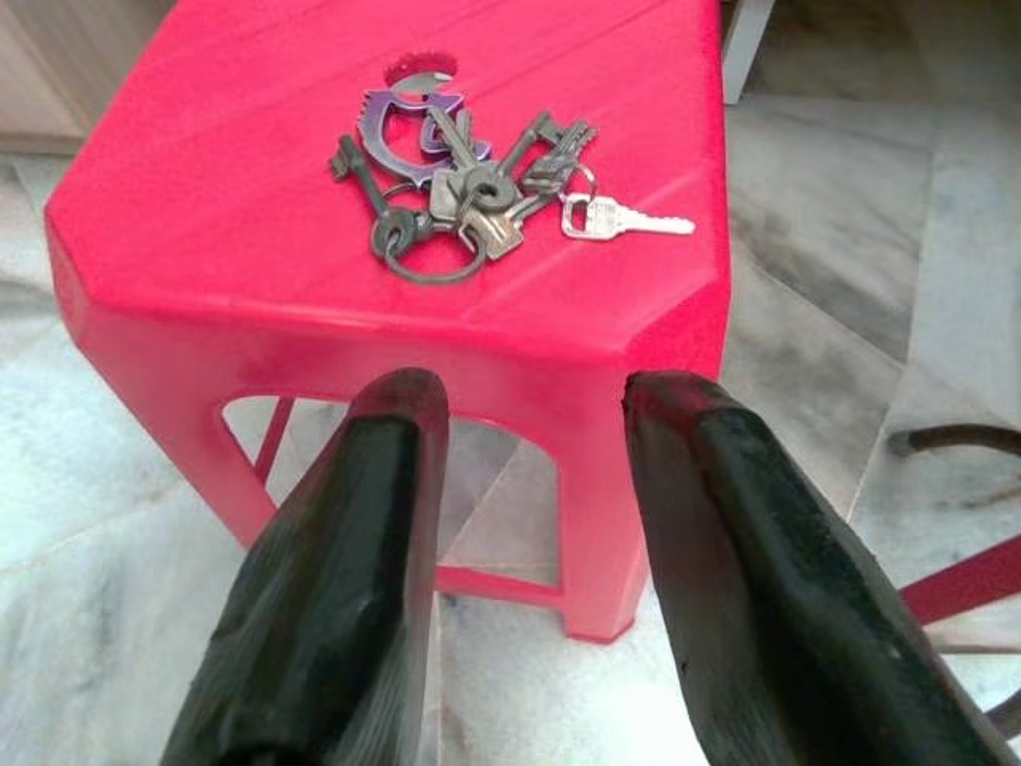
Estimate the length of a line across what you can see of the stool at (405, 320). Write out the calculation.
True span ≈ 23.6 cm
Edges: (64, 320), (725, 320)
Span in pixels = 725 - 64 = 661 px
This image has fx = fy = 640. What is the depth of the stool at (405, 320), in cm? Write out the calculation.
Distance = focal length · true span / span in pixels = 640 · 23.6 / 661 = 22.9 cm
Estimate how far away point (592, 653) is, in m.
0.56
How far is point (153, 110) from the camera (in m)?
0.27
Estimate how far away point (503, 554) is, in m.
0.60
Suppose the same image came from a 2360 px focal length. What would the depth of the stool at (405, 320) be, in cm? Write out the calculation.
Distance = focal length · true span / span in pixels = 2360 · 23.6 / 661 = 84.3 cm
